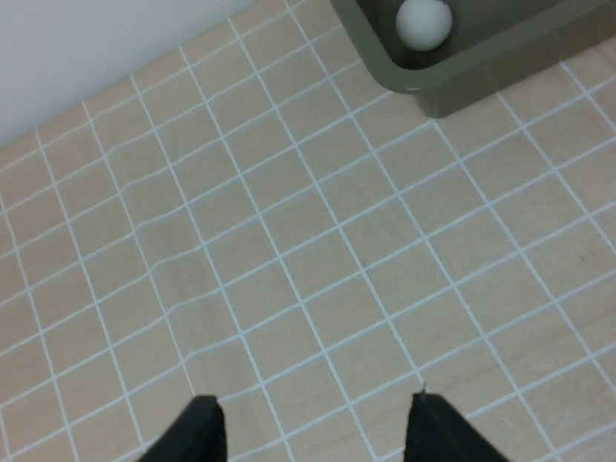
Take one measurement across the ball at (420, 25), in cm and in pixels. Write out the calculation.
Physical span: about 3.9 cm
Opposite edges: (396, 25), (451, 25)
Apparent span = 451 - 396 = 55 px
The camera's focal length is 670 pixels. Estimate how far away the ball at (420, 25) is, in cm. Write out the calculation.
Distance from the camera = focal length * physical span / apparent span = 670 * 3.9 / 55 = 47.5 cm
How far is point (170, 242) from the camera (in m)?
0.51
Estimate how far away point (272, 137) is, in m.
0.52
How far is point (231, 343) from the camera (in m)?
0.47
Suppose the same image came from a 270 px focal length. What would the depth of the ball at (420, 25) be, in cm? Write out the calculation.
Distance from the camera = focal length * physical span / apparent span = 270 * 3.9 / 55 = 19.1 cm
